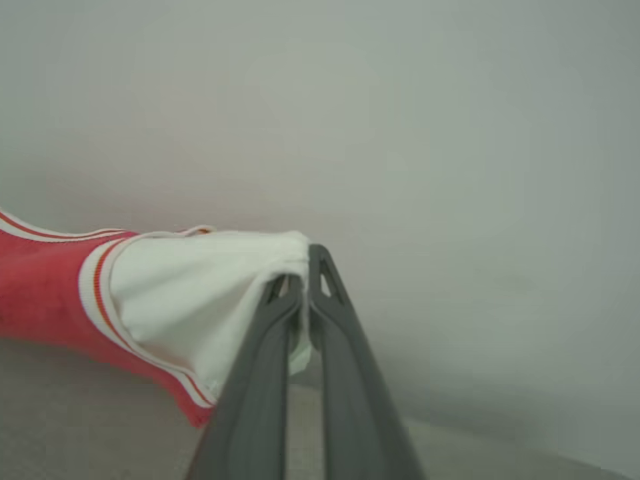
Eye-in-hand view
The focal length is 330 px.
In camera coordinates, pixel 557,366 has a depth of 38 cm.
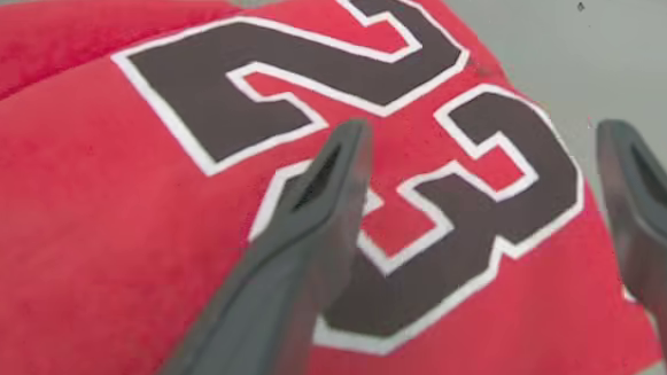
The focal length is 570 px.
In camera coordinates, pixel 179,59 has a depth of 14 cm.
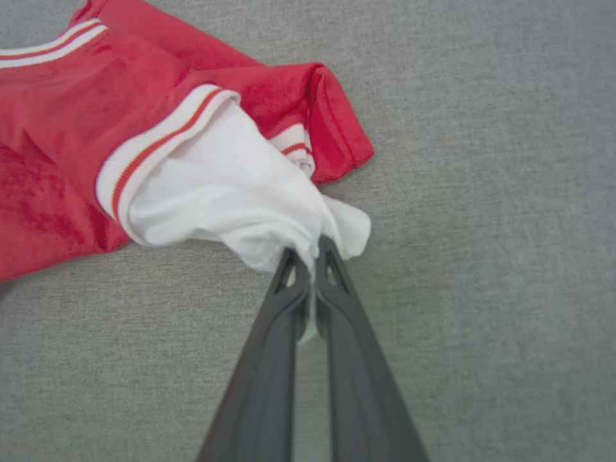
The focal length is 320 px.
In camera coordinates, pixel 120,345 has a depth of 15 cm.
